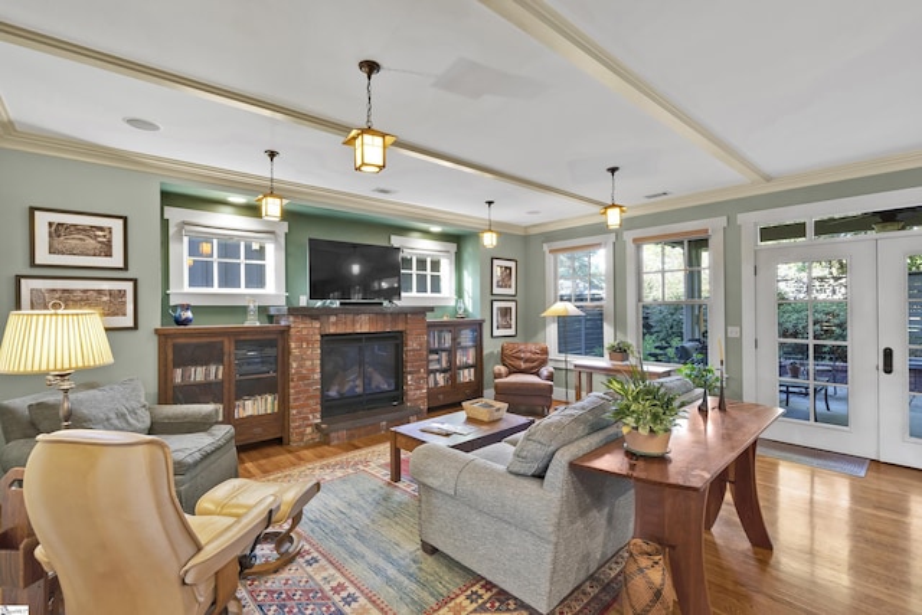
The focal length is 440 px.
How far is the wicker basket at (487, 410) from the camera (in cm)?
365.4
